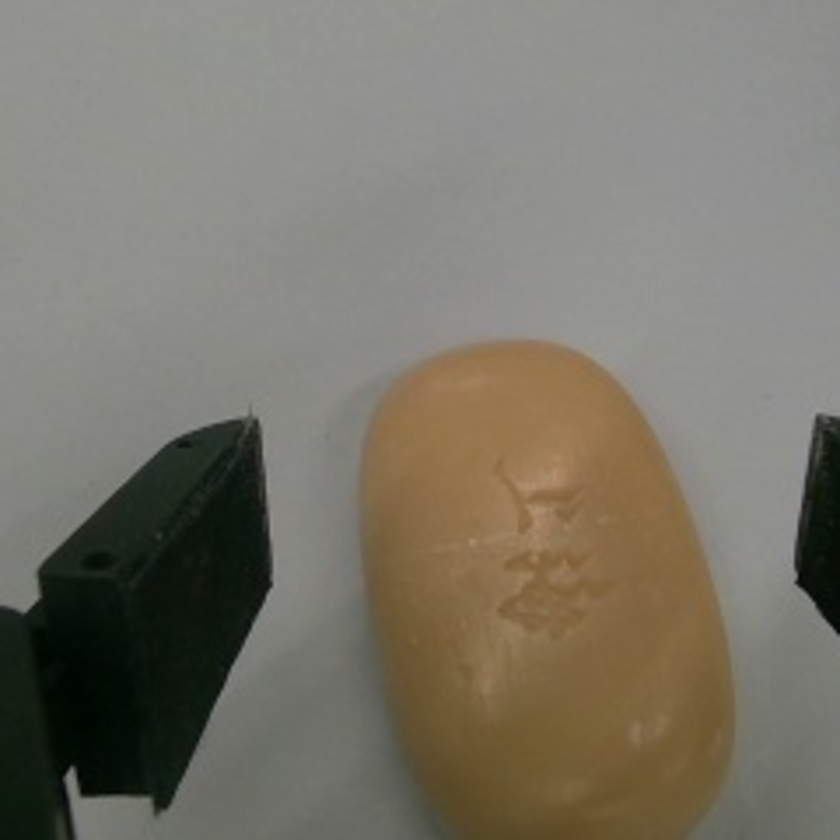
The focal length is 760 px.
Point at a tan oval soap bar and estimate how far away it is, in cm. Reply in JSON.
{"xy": [540, 586], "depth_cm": 11.8}
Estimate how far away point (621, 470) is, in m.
0.128
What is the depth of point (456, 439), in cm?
13.2
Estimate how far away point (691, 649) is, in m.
0.116
